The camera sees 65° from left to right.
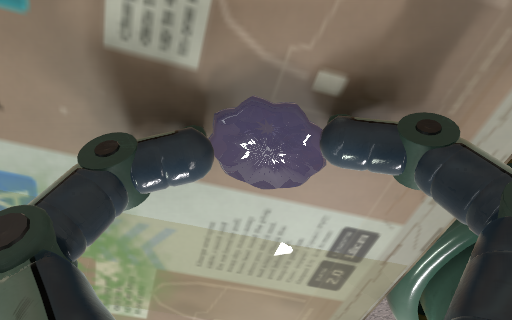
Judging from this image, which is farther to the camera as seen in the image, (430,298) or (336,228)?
(430,298)

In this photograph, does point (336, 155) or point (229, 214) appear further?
point (229, 214)

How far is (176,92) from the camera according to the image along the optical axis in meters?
0.08

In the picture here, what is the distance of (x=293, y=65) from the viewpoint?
0.255 ft

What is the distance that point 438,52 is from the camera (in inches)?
2.97

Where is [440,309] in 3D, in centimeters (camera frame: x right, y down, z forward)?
(12.3, 9.9, 26.5)

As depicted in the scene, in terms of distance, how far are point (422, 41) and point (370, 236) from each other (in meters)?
0.06

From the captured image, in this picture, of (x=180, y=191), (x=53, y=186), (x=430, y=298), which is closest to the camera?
(x=53, y=186)

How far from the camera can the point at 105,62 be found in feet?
0.26

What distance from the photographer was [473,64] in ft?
0.25

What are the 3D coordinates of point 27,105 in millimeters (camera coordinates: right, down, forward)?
(-49, -12, 85)

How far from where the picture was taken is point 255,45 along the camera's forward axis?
7.5 centimetres

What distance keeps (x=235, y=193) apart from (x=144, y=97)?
33mm

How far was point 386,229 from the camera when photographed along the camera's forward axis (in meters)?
0.11

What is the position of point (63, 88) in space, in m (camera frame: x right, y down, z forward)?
(-0.040, -0.015, 0.082)

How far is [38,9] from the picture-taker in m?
0.07

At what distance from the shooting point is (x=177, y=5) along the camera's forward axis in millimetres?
71

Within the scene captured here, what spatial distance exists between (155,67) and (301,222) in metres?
0.06

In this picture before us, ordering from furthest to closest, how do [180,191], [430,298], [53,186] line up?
1. [430,298]
2. [180,191]
3. [53,186]

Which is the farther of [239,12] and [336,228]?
[336,228]

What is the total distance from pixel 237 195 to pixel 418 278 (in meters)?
0.21

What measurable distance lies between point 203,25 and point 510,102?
0.06m
